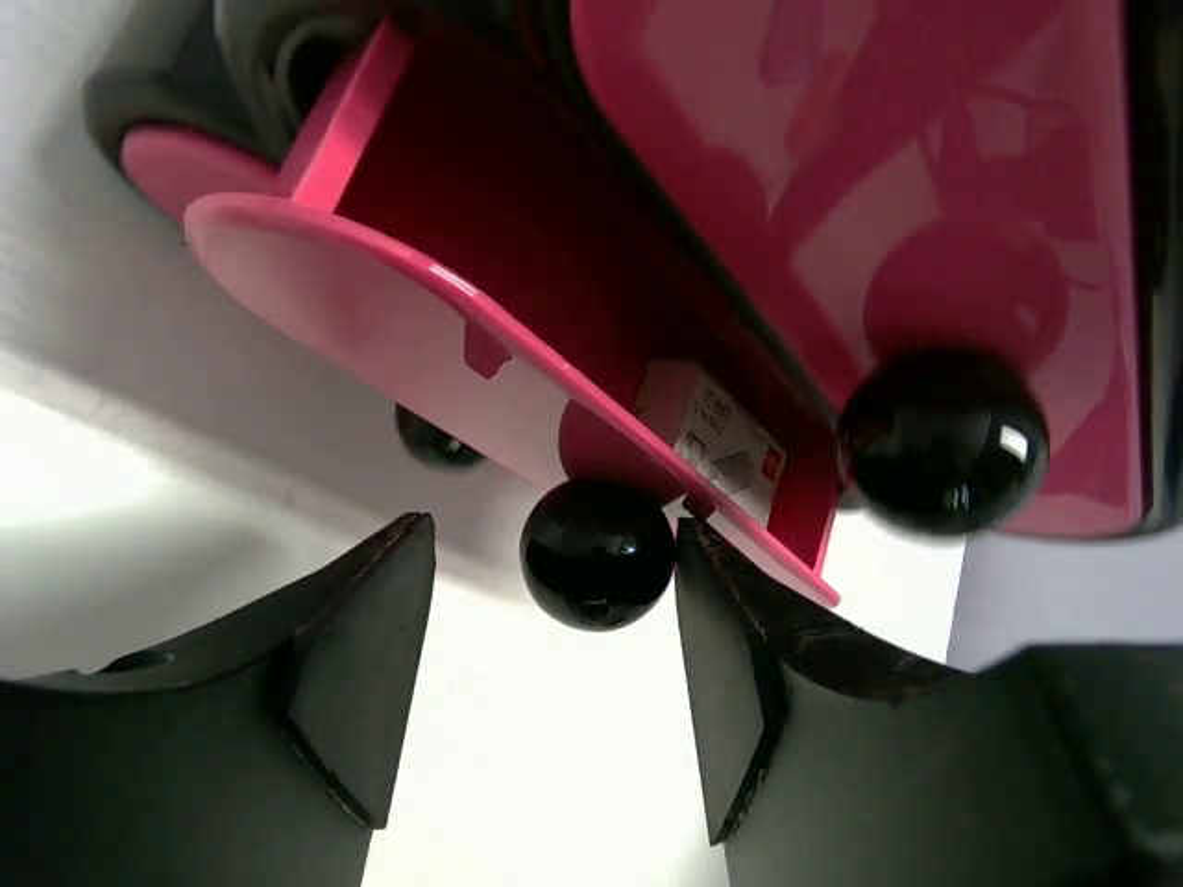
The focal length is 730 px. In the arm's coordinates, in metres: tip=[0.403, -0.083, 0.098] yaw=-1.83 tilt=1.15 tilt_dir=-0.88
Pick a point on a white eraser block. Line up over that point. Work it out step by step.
White eraser block: at (716, 431)
Where the gripper would land: (551, 532)
Gap right in the image ≈ 0.051 m
Gap up in the image ≈ 0.020 m
Image right, in the arm's axes = (cos(yaw), sin(yaw)) = (cos(-1.83), sin(-1.83)) = (-0.256, -0.967)
Image up, in the arm's axes = (-sin(yaw), cos(yaw)) = (0.967, -0.256)
Move = gap right · image right + gap up · image up = 0.051 · (-0.256, -0.967) + 0.020 · (0.967, -0.256) = (0.006, -0.054) m
Target = tip + move = (0.403, -0.083) + (0.006, -0.054) = (0.409, -0.137) m
Length of the move = √(0.006² + (-0.054)²) = 0.054 m
Lined up before the move (within 0.02 m)? 0.054 ≥ 0.02, so no
